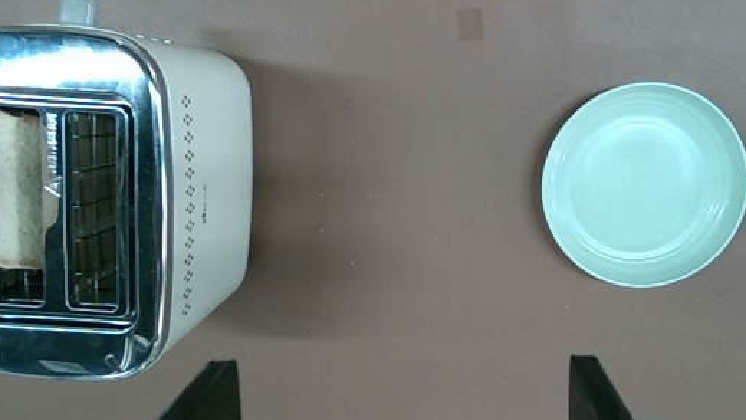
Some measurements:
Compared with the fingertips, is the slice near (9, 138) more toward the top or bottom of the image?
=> Top
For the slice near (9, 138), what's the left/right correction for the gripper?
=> 0.278 m left
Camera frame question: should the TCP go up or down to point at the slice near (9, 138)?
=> Up
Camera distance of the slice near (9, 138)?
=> 0.366 m
